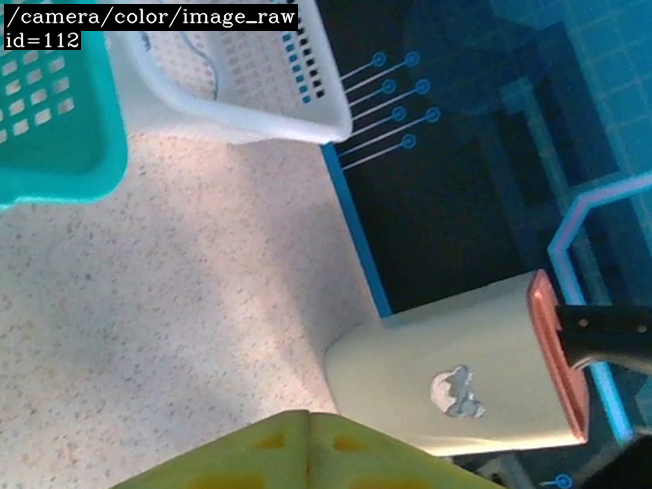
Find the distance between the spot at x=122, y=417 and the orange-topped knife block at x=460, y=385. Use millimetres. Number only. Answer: 278
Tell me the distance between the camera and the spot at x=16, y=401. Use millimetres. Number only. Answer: 281
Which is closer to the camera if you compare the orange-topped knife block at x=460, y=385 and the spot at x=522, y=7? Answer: orange-topped knife block at x=460, y=385
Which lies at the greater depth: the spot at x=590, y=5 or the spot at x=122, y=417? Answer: spot at x=590, y=5
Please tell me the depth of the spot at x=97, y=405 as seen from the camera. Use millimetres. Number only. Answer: 320
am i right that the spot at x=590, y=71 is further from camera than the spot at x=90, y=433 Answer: Yes.
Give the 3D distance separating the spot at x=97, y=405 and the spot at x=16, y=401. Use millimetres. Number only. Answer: 49
